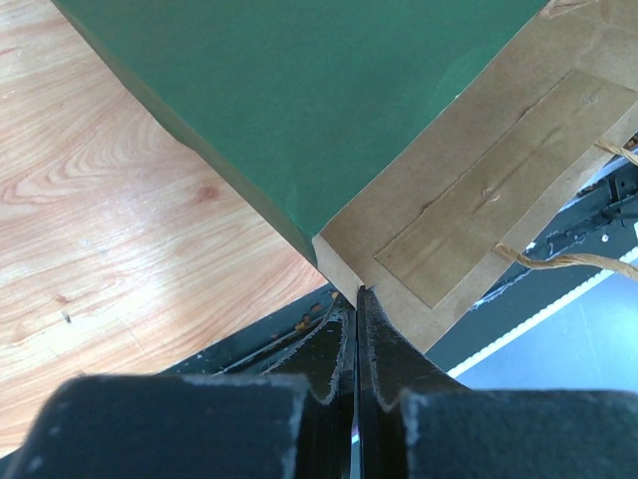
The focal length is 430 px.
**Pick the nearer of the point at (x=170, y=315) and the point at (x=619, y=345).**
The point at (x=170, y=315)

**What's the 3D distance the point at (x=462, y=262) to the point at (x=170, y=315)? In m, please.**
0.254 metres

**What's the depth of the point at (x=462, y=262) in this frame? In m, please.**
0.195 metres

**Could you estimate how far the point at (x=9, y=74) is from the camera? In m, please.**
0.306 metres

